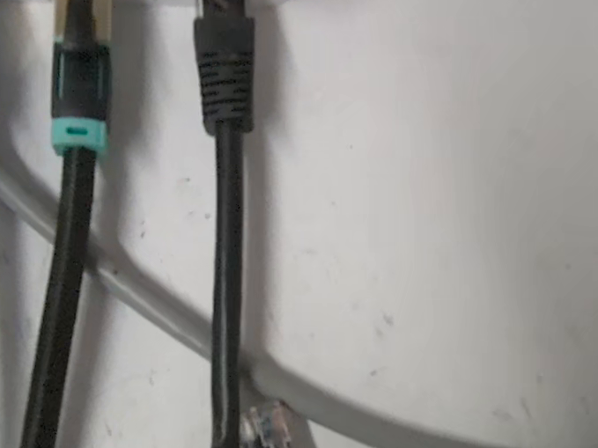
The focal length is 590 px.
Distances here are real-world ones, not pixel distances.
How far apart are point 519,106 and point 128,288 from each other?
108mm

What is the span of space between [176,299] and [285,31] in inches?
2.68

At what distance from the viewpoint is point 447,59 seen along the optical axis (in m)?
0.162

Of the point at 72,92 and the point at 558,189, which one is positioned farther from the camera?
the point at 558,189

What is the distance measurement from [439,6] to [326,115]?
4.3 centimetres

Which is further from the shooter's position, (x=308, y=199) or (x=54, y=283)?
(x=308, y=199)

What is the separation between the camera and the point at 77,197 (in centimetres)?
12.1

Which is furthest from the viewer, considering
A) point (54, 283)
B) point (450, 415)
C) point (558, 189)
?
point (558, 189)

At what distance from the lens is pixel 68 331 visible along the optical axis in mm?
116

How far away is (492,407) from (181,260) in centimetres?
8.0

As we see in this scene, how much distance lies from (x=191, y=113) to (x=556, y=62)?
97 mm

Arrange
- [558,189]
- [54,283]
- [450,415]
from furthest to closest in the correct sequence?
[558,189]
[450,415]
[54,283]

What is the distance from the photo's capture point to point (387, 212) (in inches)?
5.83

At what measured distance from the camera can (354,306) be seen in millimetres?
140

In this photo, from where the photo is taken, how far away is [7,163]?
132mm

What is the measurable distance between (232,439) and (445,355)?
0.180 feet

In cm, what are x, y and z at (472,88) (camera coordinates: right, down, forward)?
(4.3, -3.1, 16.2)

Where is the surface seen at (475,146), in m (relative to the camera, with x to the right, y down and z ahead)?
(0.043, -0.017, 0.158)

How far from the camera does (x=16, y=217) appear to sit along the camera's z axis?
129mm

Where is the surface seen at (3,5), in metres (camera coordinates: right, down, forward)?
(-0.070, -0.047, 0.141)

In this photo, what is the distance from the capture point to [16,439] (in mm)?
117

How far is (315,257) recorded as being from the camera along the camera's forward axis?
141mm

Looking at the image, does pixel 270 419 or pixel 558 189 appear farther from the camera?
pixel 558 189
